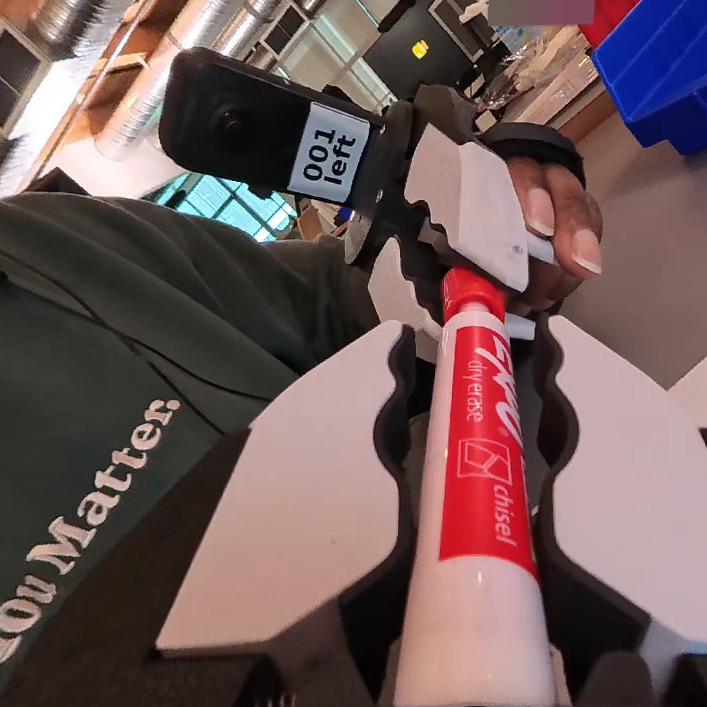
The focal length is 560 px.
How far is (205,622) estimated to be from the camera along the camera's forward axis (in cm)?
6.9

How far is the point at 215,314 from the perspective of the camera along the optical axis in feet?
1.31

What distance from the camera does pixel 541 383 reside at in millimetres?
114

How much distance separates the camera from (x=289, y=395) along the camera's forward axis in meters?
0.11

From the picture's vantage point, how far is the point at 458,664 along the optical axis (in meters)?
0.06

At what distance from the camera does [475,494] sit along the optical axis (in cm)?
7.6

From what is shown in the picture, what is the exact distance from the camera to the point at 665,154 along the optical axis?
0.42 m

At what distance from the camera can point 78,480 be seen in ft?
0.85
